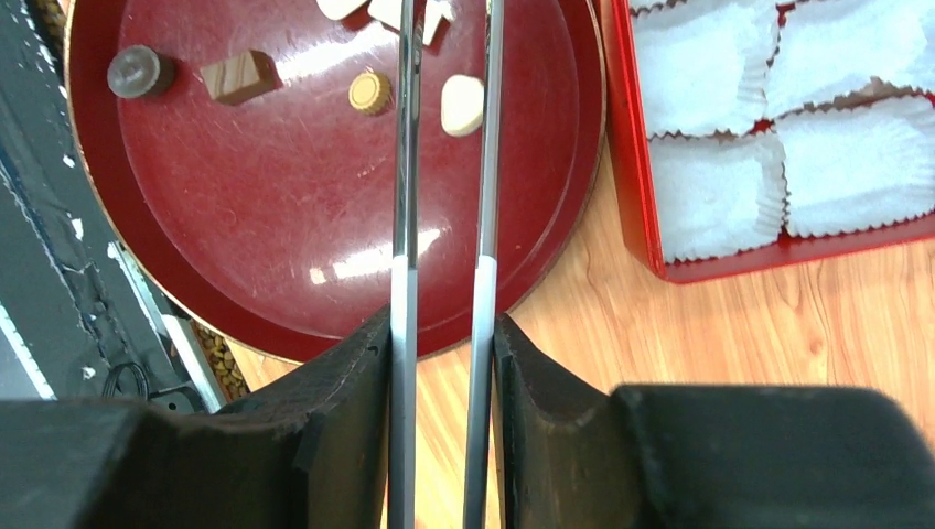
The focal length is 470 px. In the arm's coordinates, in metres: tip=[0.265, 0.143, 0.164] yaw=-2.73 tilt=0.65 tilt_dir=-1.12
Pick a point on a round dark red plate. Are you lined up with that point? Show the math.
Round dark red plate: pixel (245, 190)
Spot straight below the gripper: (463, 237)
Error right in the image ≈ -0.136 m
Error up in the image ≈ 0.030 m
Image right, in the arm's axes = (cos(yaw), sin(yaw)) = (cos(-2.73), sin(-2.73)) = (-0.916, -0.400)
Image up, in the arm's axes = (-sin(yaw), cos(yaw)) = (0.400, -0.916)
Move = error right · image right + error up · image up = -0.136 · (-0.916, -0.400) + 0.030 · (0.400, -0.916) = (0.137, 0.027) m
Goal = tip + move = (0.265, 0.143) + (0.137, 0.027) = (0.402, 0.170) m
Length of the move = √(0.137² + 0.027²) = 0.140 m
Lined up (within 0.02 m)? 0.140 ≥ 0.02, so no
